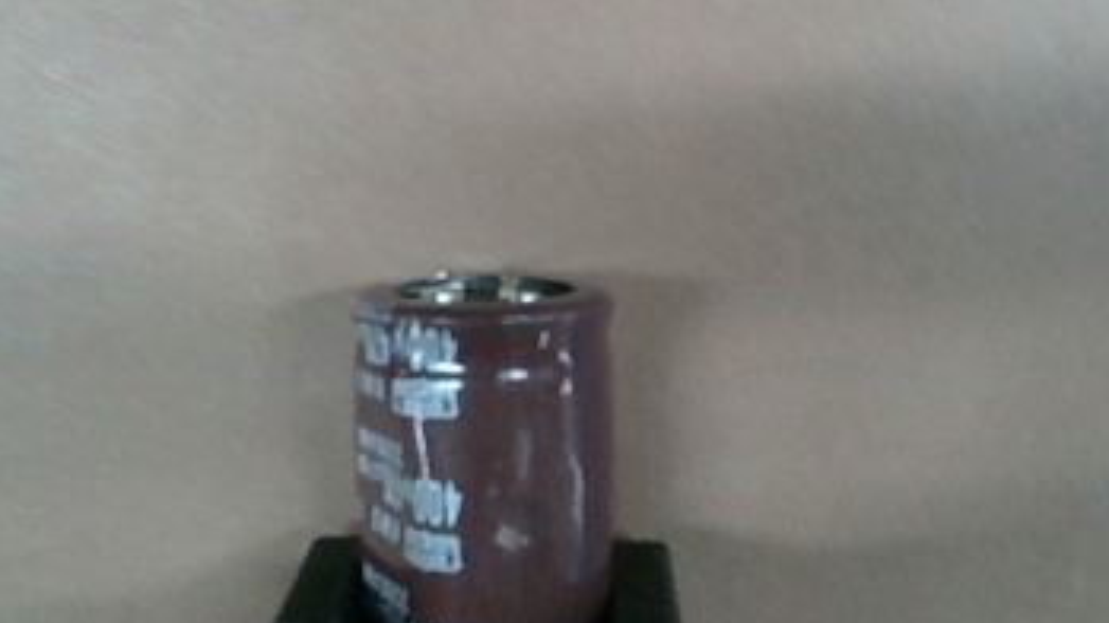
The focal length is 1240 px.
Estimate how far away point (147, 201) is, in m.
0.162
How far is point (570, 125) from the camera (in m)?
0.161
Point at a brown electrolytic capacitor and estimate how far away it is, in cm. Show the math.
Pixel: (484, 421)
Opposite edges: (363, 567), (608, 567)
Apparent size = 608 − 363 = 245 px
True size ≈ 2.8 cm
Depth = focal length × true size / apparent size = 1240 × 2.8 / 245 = 14.2 cm
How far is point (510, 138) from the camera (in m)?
0.161
